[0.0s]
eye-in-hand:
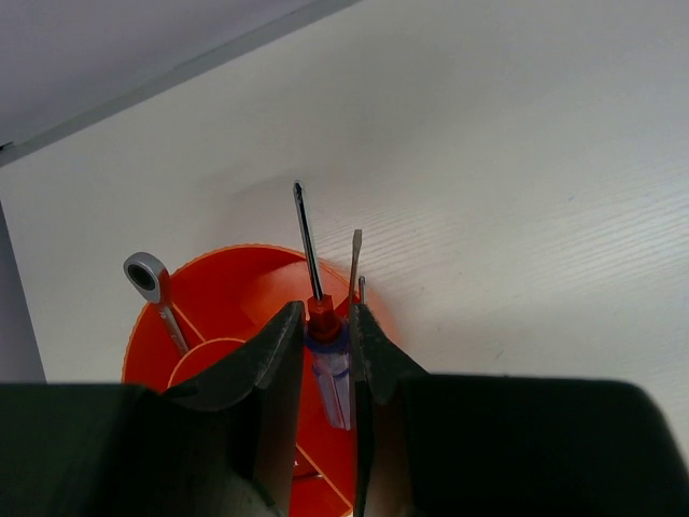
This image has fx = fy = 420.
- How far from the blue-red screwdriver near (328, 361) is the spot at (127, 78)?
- 317 millimetres
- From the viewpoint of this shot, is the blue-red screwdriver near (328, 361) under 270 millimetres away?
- Yes
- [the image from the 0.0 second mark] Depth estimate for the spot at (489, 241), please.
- 281 millimetres
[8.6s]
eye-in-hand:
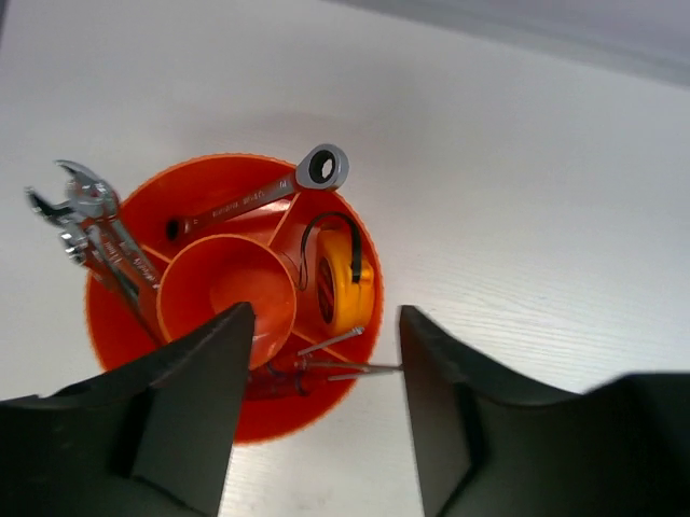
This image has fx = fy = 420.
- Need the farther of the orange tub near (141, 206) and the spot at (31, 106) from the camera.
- The spot at (31, 106)
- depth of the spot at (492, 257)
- 317 millimetres
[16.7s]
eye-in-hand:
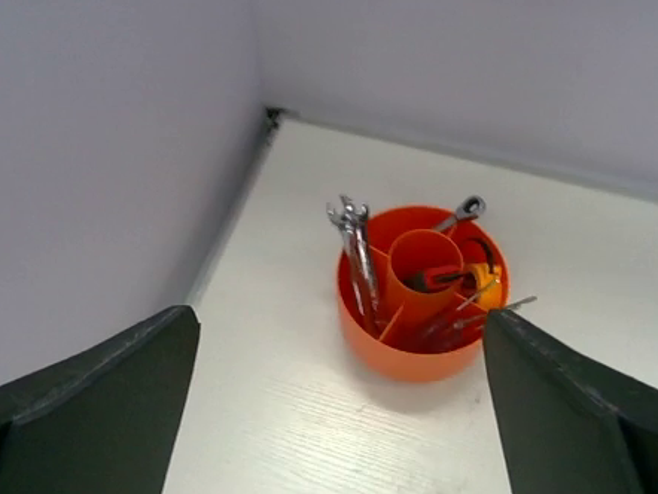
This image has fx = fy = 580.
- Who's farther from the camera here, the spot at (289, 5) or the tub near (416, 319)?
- The spot at (289, 5)
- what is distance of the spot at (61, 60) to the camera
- 388 millimetres
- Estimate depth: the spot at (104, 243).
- 486 millimetres
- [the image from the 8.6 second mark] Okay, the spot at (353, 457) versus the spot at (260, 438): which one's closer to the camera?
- The spot at (260, 438)
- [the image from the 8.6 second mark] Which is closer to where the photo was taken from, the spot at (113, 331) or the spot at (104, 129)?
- The spot at (113, 331)
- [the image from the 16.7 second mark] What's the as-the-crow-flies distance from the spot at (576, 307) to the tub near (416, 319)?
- 199 millimetres
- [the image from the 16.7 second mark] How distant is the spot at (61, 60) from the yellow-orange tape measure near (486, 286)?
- 362 millimetres
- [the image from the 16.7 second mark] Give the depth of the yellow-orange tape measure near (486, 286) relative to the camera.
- 494 millimetres
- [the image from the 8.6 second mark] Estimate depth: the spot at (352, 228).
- 219 millimetres
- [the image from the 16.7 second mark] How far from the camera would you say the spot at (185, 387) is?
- 145 millimetres
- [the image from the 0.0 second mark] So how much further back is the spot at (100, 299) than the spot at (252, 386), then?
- 263 millimetres
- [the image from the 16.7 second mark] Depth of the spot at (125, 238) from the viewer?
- 514 millimetres
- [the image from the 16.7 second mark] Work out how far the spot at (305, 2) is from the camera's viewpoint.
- 601 millimetres
